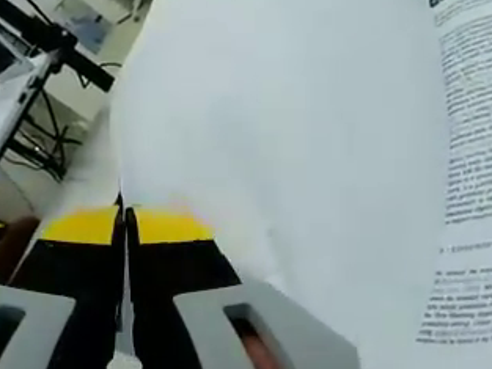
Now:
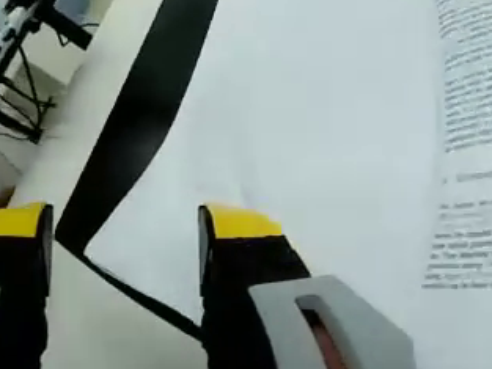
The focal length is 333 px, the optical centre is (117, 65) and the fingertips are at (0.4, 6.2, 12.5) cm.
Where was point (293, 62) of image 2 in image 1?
[305, 115]
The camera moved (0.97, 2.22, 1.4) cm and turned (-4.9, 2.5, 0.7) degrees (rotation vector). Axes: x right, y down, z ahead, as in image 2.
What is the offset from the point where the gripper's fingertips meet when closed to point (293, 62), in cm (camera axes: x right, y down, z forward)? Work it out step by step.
Same point in image 1: (305, 115)
Lens distortion: too large to triangulate
Depth ≈ 17.8 cm
Right of the camera ≈ 10.4 cm
Down from the camera ≈ -0.2 cm
Offset = (right, down, depth) - fingertips = (10.4, -0.2, 17.8) - (0.4, 6.2, 12.5) = (10.0, -6.4, 5.3) cm
Between the fingers? no
